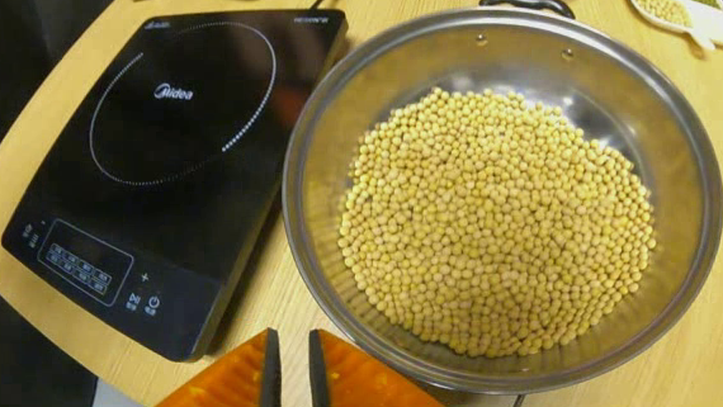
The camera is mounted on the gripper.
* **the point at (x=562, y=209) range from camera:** 226 mm
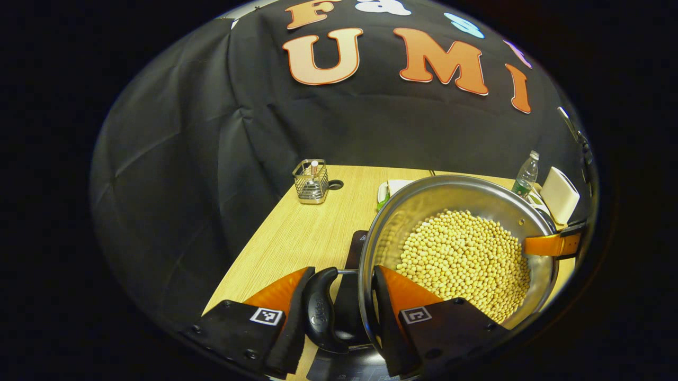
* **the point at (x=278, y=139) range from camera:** 642 mm
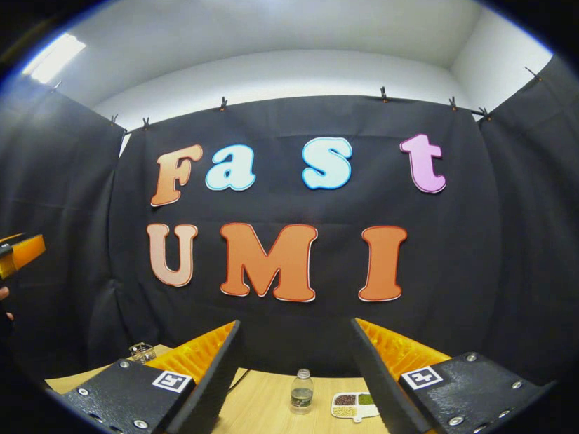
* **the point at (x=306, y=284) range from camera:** 609 mm
